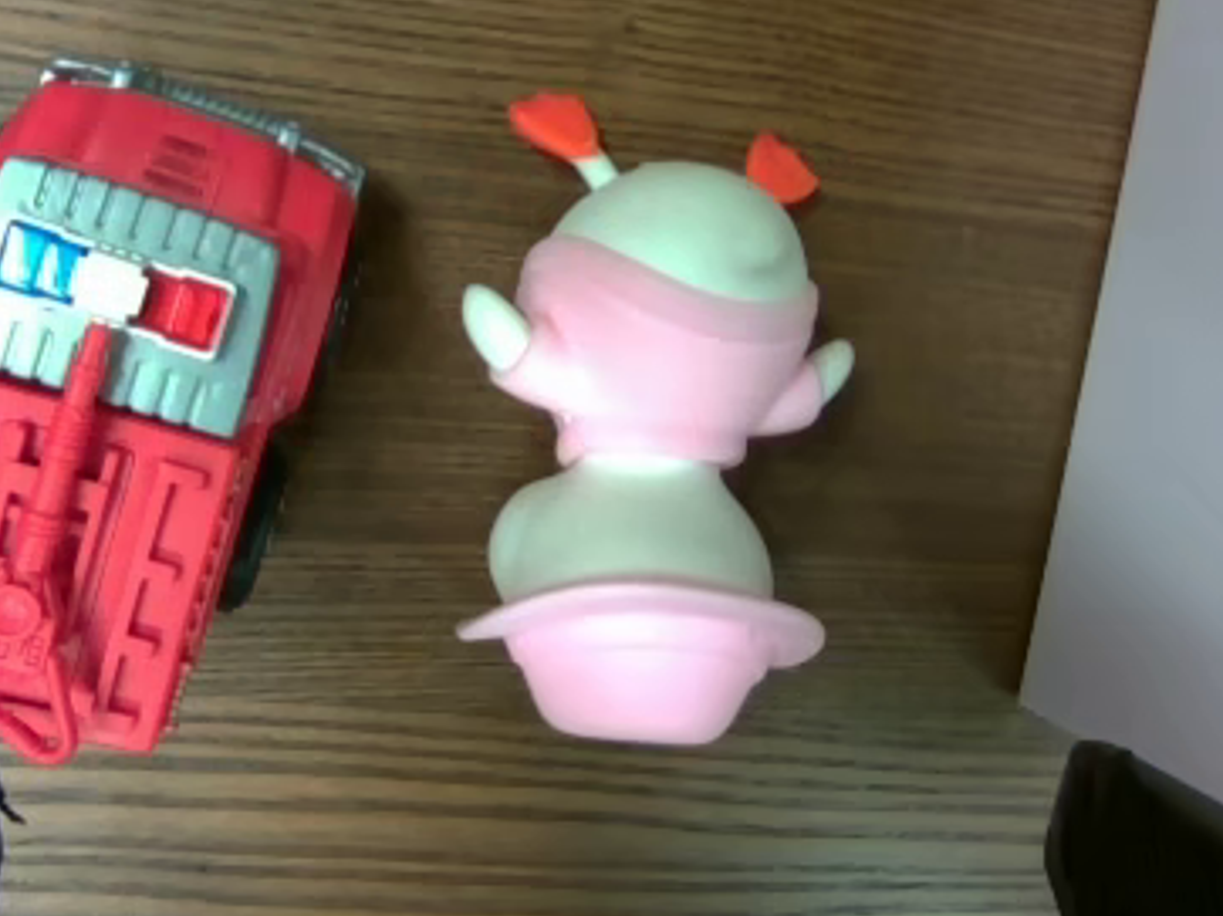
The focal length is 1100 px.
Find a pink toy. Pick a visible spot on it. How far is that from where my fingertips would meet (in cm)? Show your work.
Where the fingertips would meet: at (521, 796), depth ≈ 9.5 cm
Pink toy: at (646, 339), depth ≈ 18.6 cm
Ahead = object depth − fingertip depth = 18.6 − 9.5 = 9.1 cm
Right of the fingertips ≈ 2.0 cm
Down from the fingertips ≈ -4.5 cm
Straight-line distance = √(ahead² + right² + down²) = √(9.1² + 2.0² + (-4.5)²) = 10.3 cm
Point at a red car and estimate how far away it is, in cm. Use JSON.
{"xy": [76, 485], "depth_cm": 14.5}
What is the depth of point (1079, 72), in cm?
24.4
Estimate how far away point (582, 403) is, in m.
0.193
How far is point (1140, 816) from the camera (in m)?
0.082
